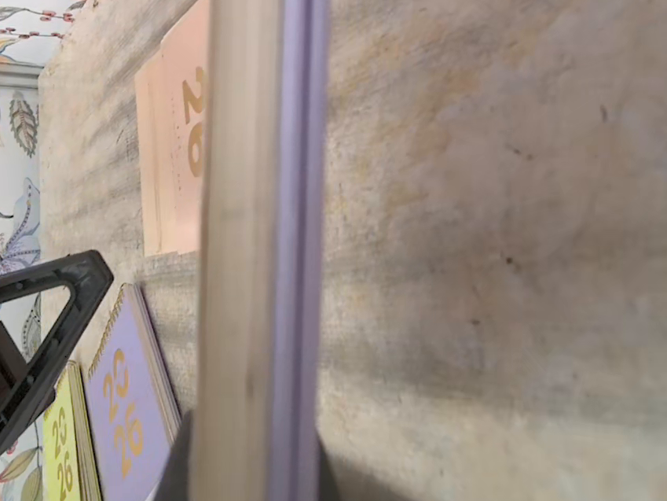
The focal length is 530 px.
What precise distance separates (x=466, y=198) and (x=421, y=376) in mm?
69

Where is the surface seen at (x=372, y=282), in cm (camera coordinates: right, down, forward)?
(1.5, 1.1, 24.6)

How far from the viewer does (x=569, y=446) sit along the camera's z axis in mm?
193

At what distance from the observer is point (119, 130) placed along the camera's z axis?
1.551ft

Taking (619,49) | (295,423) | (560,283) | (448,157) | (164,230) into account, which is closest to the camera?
(295,423)

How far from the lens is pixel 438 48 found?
0.21 meters

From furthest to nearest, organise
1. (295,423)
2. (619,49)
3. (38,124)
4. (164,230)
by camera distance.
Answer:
(38,124), (164,230), (619,49), (295,423)

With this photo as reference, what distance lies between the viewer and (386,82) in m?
0.23

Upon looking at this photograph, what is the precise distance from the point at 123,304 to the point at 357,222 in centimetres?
28.2

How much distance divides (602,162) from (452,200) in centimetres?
5.2

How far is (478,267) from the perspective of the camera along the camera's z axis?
0.21 m

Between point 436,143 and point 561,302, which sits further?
point 436,143

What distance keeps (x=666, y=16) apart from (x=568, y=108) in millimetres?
33

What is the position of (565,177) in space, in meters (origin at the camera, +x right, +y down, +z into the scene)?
(0.071, -0.024, 0.182)

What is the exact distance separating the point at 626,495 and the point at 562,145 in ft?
0.31

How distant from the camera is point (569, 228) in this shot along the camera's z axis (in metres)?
0.18

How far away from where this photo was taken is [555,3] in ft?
0.58

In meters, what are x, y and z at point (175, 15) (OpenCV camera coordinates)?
(-0.122, -0.170, 0.374)

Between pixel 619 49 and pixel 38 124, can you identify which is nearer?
pixel 619 49

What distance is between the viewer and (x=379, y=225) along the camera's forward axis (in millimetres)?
240

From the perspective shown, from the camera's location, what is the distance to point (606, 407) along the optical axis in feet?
0.60

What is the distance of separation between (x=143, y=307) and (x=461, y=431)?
0.959ft

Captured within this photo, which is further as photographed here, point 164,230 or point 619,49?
point 164,230
